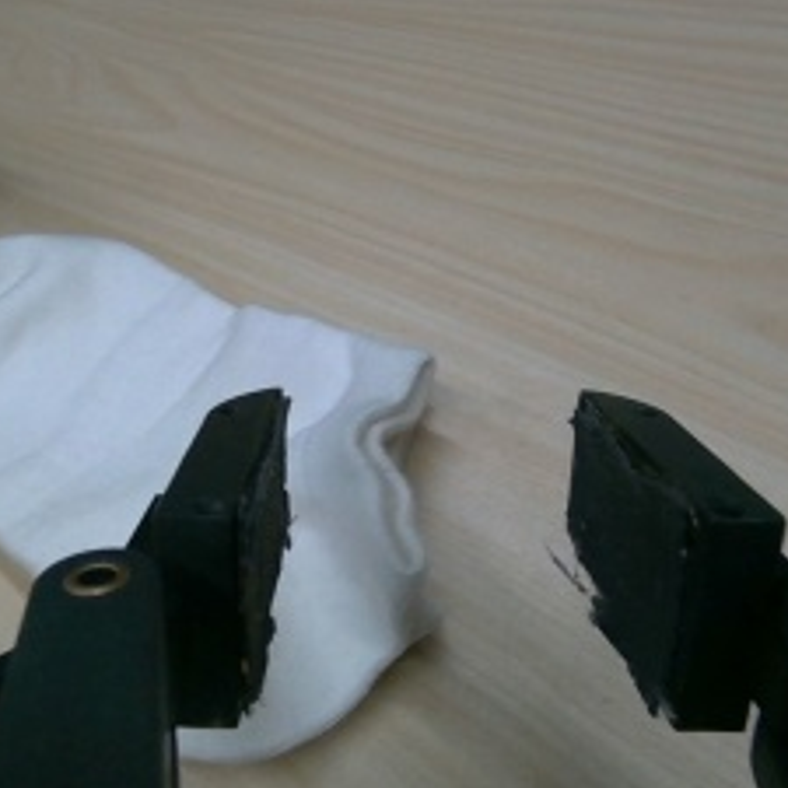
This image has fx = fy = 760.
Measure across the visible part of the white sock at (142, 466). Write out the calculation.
Actual size ≈ 8.2 cm
Edges: (30, 573), (297, 320)
Size in pixels = √((297 − 30)² + (573 − 320)²) = 368 px
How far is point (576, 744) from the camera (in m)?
0.13
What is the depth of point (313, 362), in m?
0.18
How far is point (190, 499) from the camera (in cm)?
7.3
